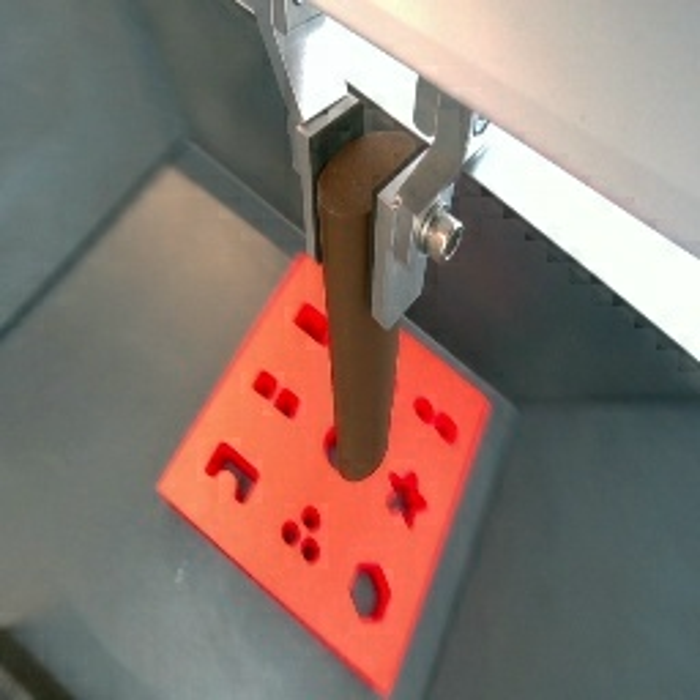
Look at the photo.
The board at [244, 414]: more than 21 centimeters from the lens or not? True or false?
true
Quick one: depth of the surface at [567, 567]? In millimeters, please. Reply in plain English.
Looking through the camera, the surface at [567, 567] is about 374 millimeters away.
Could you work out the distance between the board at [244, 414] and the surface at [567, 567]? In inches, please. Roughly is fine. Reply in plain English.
The distance from the board at [244, 414] to the surface at [567, 567] is 12 inches.
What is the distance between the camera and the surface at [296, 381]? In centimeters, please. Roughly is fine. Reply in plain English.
From the lens, the surface at [296, 381] is about 41 centimeters away.
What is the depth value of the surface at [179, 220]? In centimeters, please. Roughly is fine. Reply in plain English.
The surface at [179, 220] appears at a camera distance of 51 centimeters.
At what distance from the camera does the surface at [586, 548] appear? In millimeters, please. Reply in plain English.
From the lens, the surface at [586, 548] is about 374 millimeters away.
